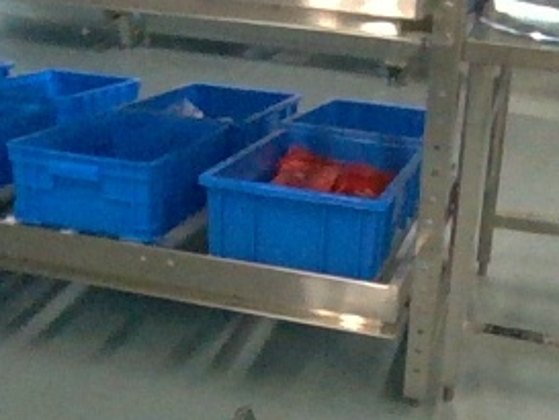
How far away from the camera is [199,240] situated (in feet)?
5.62

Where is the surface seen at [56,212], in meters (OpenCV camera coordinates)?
(-0.447, 0.008, 1.738)

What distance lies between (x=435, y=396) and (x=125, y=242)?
731 millimetres

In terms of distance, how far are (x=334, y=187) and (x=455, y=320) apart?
0.40m

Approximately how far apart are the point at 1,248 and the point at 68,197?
0.18m

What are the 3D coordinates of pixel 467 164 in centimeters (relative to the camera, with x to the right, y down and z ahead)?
(34.4, -8.2, 149.8)

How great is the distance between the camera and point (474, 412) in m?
1.72

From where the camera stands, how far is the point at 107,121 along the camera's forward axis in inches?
81.71

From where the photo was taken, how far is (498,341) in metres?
1.64

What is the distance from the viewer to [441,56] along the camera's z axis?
54.61 inches

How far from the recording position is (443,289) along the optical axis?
1674 mm

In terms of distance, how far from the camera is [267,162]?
1.85 meters

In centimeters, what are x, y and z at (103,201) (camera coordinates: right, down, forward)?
(-34.5, -1.3, 169.2)

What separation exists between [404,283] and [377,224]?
5.39 inches

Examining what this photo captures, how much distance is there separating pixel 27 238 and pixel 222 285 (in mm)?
416

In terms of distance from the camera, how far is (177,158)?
1727mm

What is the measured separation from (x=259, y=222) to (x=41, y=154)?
47.0cm

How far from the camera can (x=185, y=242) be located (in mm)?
1689
